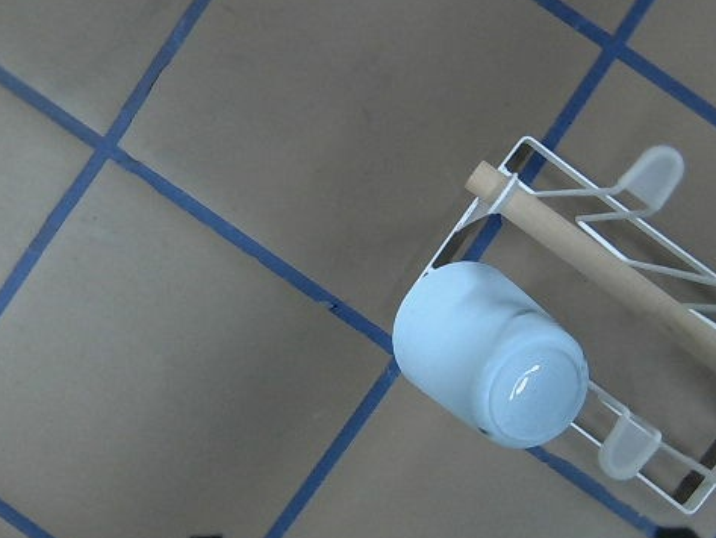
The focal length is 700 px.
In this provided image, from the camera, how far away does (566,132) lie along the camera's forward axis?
453 millimetres

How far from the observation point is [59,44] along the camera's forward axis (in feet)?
1.562

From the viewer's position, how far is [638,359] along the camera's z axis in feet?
1.469

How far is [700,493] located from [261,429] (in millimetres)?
289

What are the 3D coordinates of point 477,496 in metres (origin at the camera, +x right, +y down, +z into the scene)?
(0.078, 0.149, 0.454)

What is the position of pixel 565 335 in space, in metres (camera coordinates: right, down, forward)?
(0.090, 0.029, 0.303)

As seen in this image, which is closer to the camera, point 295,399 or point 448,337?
point 448,337

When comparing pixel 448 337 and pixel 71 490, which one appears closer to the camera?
pixel 448 337

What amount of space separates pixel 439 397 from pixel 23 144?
1.081ft

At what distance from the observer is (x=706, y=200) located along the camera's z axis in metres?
0.446

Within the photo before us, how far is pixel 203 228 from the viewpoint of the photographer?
46.9 cm

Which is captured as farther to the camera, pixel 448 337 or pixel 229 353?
pixel 229 353

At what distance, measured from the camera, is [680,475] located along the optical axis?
0.445 meters

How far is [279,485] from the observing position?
46.3 cm

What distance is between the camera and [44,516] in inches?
18.63

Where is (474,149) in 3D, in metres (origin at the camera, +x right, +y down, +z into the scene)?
(0.076, -0.078, 0.458)

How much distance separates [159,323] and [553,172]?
276 mm

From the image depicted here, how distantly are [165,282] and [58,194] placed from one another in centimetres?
9.2

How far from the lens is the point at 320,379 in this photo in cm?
46.2

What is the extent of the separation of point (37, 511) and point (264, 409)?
168 mm

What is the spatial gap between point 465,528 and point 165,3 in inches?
15.58
